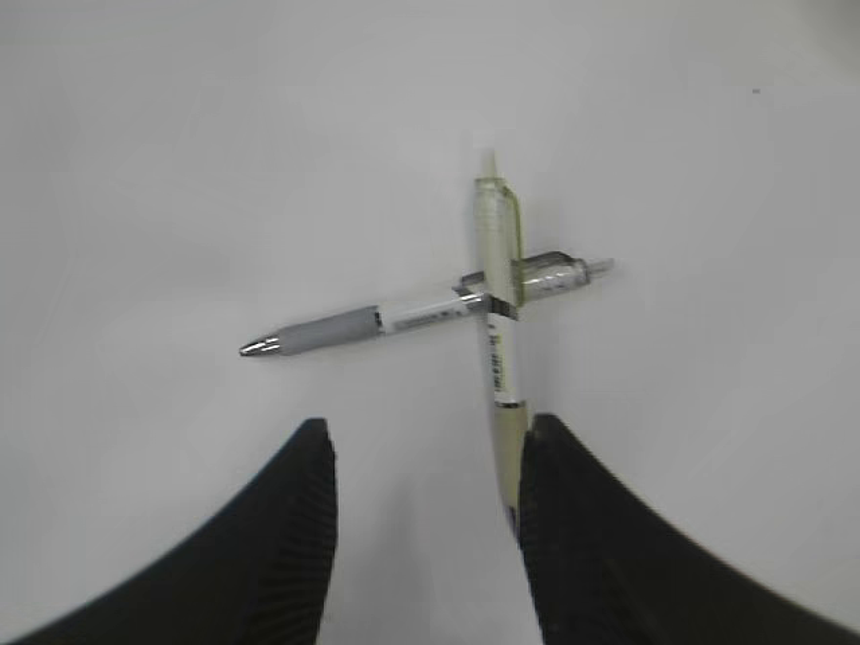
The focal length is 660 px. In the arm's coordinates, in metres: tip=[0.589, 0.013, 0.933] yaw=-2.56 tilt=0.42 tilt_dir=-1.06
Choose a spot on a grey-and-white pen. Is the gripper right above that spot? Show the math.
Grey-and-white pen: pixel (551, 274)
Spot straight below the gripper: (407, 356)
Error right in the picture ≈ 0.056 m
Error up in the picture ≈ 0.033 m
Picture right, in the arm's axes = (cos(yaw), sin(yaw)) = (cos(-2.56), sin(-2.56)) = (-0.836, -0.549)
Picture up, in the arm's axes = (-sin(yaw), cos(yaw)) = (0.549, -0.836)
Move = error right × picture right + error up × picture up = 0.056 × (-0.836, -0.549) + 0.033 × (0.549, -0.836) = (-0.029, -0.058) m
New position = tip + move = (0.589, 0.013) + (-0.029, -0.058) = (0.560, -0.045) m
Distance to move = √((-0.029)² + (-0.058)²) = 0.065 m
Lined up (within 0.02 m)? 0.065 ≥ 0.02, so no
